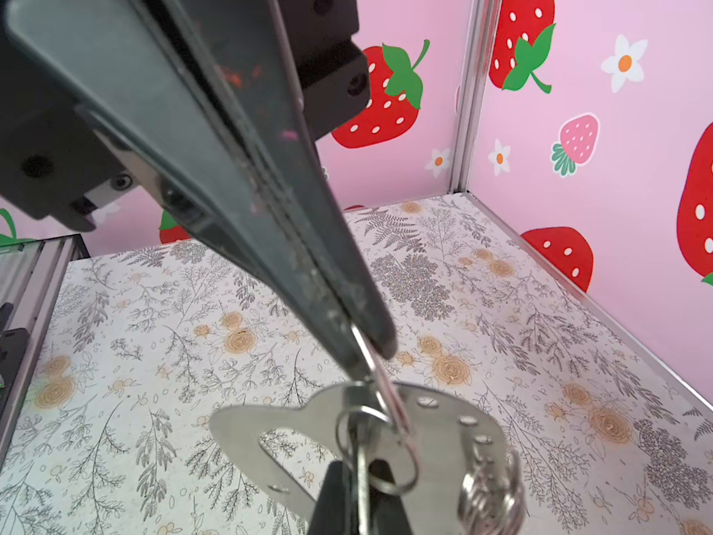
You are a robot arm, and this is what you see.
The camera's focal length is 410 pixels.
1. Where along the depth axis is the surface at x=70, y=369, counting from the camera? Reply in plain English.
494 mm.
2. Where along the depth axis is the surface at x=685, y=409, counting from the camera? Reply in plain English.
460 mm.
3. Where along the depth axis is the surface at x=293, y=399, counting from the camera? Reply in plain English.
466 mm.
